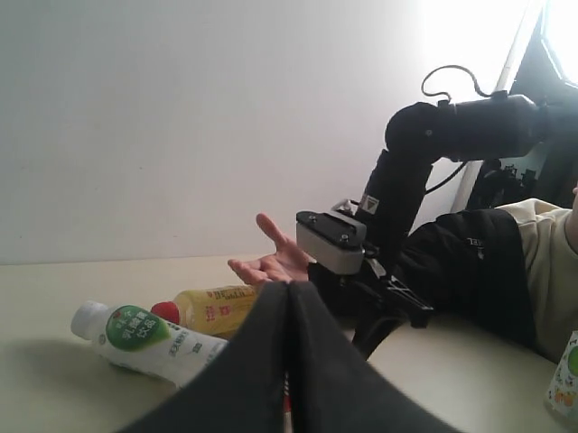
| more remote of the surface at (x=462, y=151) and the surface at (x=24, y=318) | the surface at (x=24, y=318) |
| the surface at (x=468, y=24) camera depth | 108.3 cm |
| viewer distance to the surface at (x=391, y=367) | 62.1 cm |
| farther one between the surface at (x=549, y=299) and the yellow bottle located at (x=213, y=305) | the surface at (x=549, y=299) |
